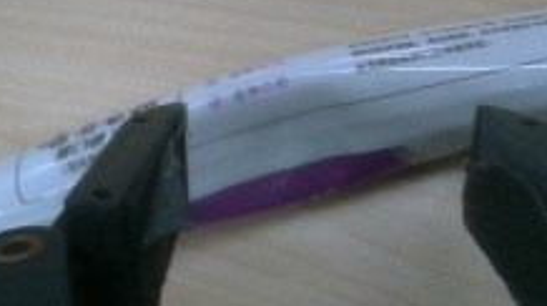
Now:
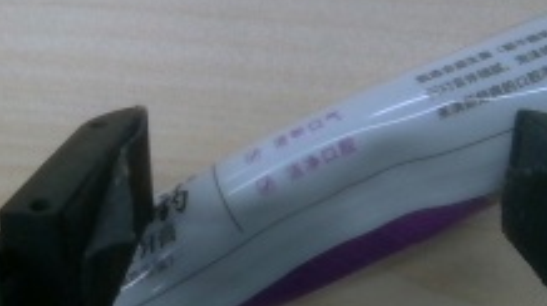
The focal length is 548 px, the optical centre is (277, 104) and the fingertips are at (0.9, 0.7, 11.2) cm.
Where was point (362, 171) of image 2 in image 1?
[292, 107]
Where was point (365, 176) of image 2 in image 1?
[294, 113]
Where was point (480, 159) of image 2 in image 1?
[389, 112]
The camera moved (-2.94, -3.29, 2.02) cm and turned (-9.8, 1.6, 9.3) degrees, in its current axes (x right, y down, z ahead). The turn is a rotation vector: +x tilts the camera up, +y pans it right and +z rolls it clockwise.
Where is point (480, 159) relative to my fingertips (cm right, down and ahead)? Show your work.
In image 1: (389, 112)
Lens distortion: small
With the camera's turn undone = (389, 112) rotated by (9.8, -1.6, -9.3) degrees = (367, 1)
Parallax in y = 1 − 159 = -158 px
Pixels from centre = 1 − 104 = -103 px
Depth = (focal length × move down − pixels from centre × move ahead) / parallax = (548 × (-3.29) − (-103) × 2.02) / (-158) = (-1802.92 − (-208.06)) / (-158) = -1594.86 / (-158) = 10.1 cm
Right of the camera = (x − centre x) × depth / focal length = (480 − 277) × 10.1 / 548 = 3.7 cm
Down from the camera = (y − centre y) × depth / focal length = (159 − 104) × 10.1 / 548 = 1.0 cm
Offset = (right, down, depth) − fingertips = (3.7, 1.0, 10.1) − (0.9, 0.7, 11.2) = (2.8, 0.3, -1.1) cm
Between the fingers? maybe
